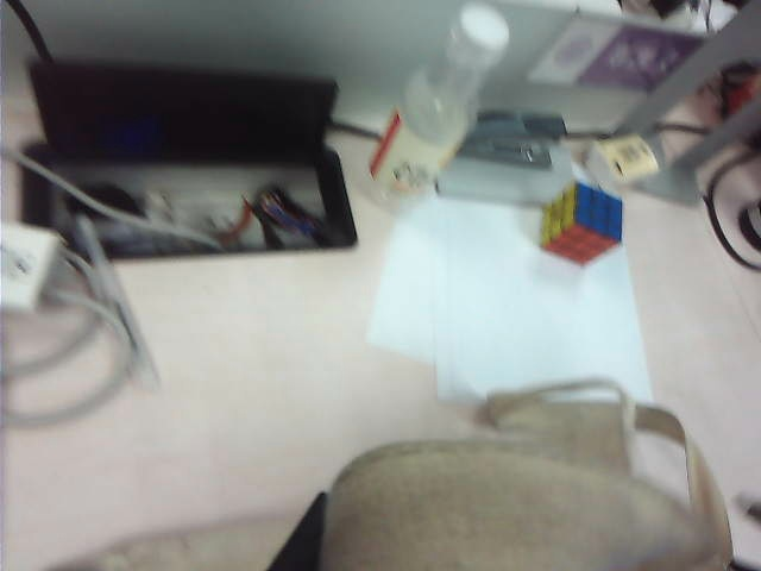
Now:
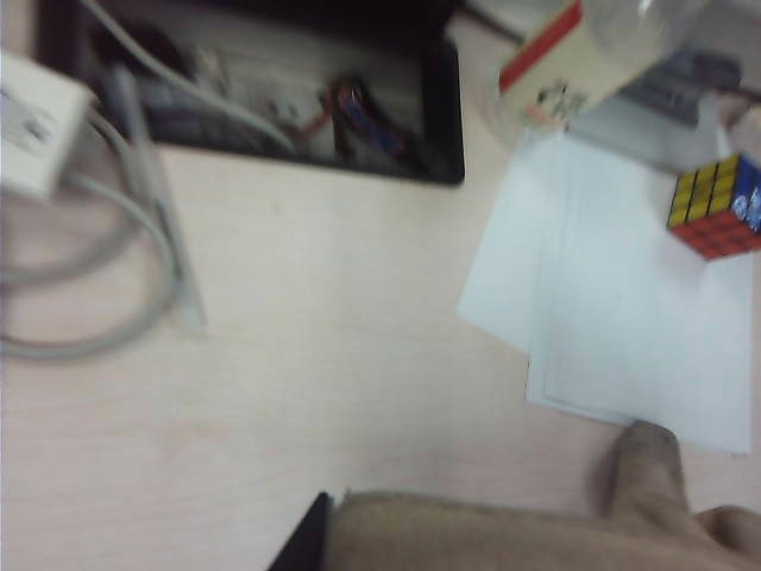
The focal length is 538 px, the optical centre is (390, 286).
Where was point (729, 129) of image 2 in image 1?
[584, 163]
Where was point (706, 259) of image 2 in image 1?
[580, 264]
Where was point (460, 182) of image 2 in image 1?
[355, 245]
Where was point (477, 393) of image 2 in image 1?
[394, 403]
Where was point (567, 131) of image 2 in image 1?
[439, 193]
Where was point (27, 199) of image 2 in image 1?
[20, 314]
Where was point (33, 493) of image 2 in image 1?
[43, 524]
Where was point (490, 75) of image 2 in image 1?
[364, 166]
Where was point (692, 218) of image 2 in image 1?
[554, 236]
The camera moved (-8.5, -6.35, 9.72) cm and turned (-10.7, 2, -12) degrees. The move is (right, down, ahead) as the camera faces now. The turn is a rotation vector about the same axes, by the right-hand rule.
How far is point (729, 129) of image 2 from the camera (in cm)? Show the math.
In image 1: (584, 163)
Lens distortion: small
Without the rotation = (584, 163) rotated by (10.7, -2, 12) degrees = (606, 99)
Shift in x = 606 − 729 = -123 px
Pixels from centre = 606 − 390 = 216 px
Depth = (focal length × move right − pixels from centre × move ahead) / shift = (538 × (-8.5) − 216 × 9.72) / (-123) = (-4573 − 2099.52) / (-123) = -6672.52 / (-123) = 54.2 cm
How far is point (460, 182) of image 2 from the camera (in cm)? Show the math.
In image 1: (355, 245)
Lens distortion: small
Without the rotation = (355, 245) rotated by (10.7, -2, 12) degrees = (355, 133)
Shift in x = 355 − 460 = -105 px
Pixels from centre = 355 − 390 = -35 px
Depth = (focal length × move right − pixels from centre × move ahead) / shift = (538 × (-8.5) − (-35) × 9.72) / (-105) = (-4573 − (-340.2)) / (-105) = -4232.8 / (-105) = 40.3 cm
